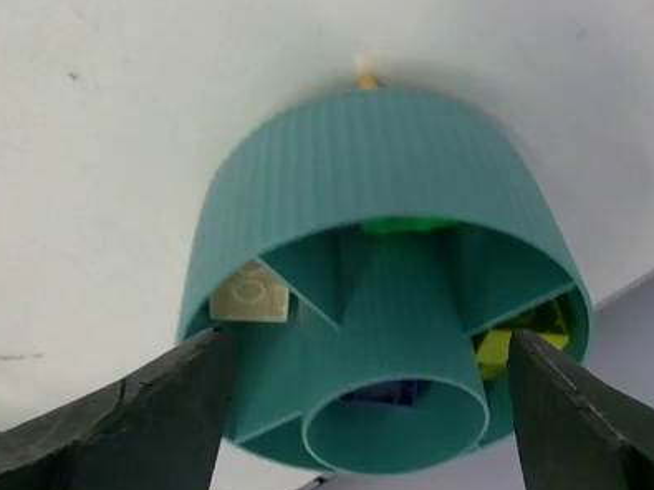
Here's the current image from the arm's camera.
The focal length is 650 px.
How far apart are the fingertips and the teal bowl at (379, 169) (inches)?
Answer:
3
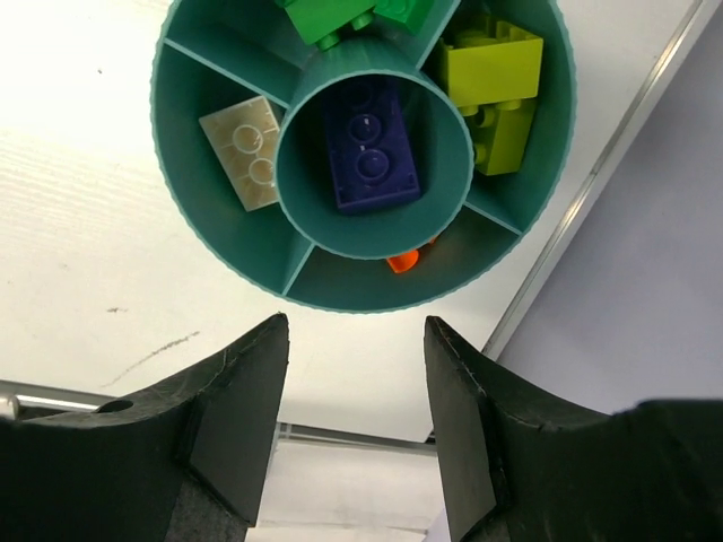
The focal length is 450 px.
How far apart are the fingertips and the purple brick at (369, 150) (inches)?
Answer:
3
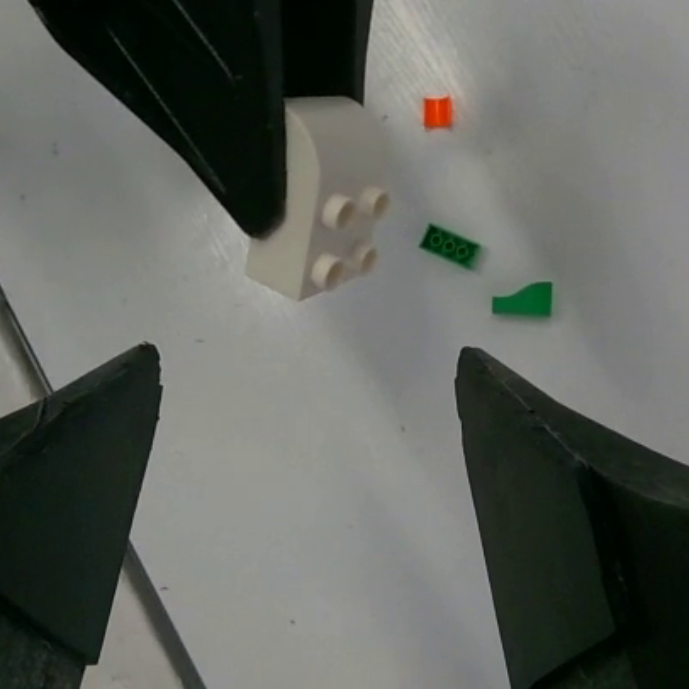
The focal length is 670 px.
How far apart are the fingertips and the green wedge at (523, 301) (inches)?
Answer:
10
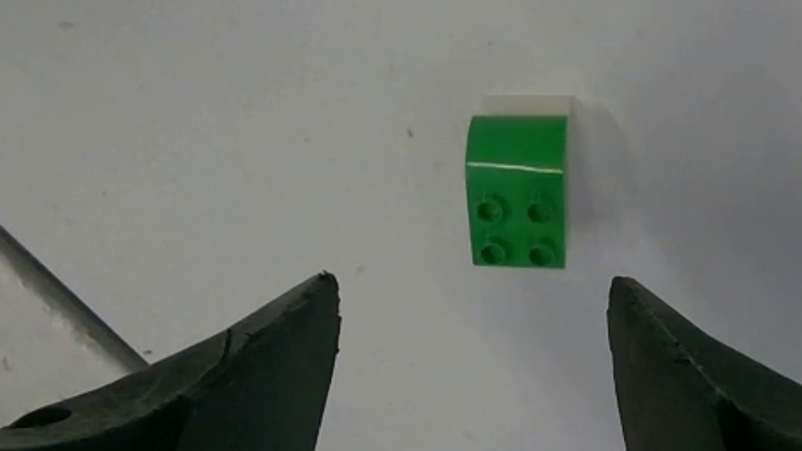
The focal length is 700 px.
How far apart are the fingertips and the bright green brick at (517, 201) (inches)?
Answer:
3
